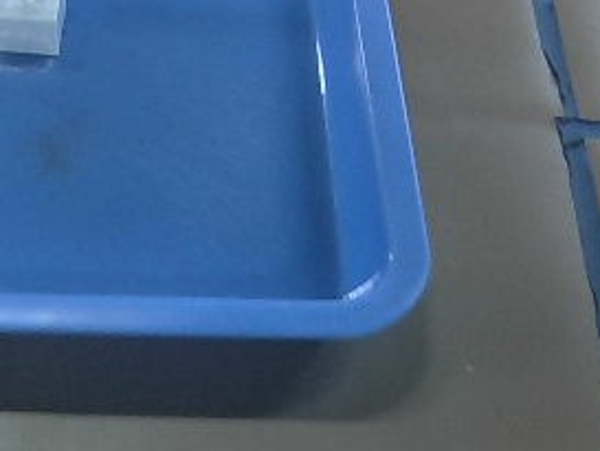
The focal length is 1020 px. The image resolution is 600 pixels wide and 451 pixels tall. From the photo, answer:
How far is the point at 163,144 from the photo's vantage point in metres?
0.418

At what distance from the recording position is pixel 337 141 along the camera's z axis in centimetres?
42.7

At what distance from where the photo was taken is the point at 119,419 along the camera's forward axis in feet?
1.118

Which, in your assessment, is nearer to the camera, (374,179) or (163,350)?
(163,350)

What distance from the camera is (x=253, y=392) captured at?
1.169 feet

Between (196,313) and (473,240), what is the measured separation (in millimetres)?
129

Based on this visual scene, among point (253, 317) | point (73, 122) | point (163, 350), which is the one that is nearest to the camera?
point (253, 317)

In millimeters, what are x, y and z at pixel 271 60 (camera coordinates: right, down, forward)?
(-13, -71, 455)

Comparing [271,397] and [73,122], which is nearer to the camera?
[271,397]

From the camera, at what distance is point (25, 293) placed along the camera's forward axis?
36.4 cm

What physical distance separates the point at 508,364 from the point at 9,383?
0.587ft

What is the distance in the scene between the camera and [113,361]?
0.354 m

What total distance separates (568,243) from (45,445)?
8.60 inches

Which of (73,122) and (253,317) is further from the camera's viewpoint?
(73,122)

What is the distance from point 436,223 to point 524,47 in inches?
4.44

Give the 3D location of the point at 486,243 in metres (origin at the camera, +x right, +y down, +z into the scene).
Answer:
(0.071, 0.008, 0.414)

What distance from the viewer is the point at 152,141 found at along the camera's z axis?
0.418m

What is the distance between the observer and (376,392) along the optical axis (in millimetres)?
365

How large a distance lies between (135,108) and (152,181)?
1.55 inches

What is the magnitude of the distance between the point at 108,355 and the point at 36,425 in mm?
37

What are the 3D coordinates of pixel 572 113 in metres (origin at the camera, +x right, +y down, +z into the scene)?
(0.114, -0.046, 0.464)

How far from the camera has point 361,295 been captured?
13.81 inches

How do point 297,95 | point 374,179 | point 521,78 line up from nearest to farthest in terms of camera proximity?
point 374,179
point 297,95
point 521,78
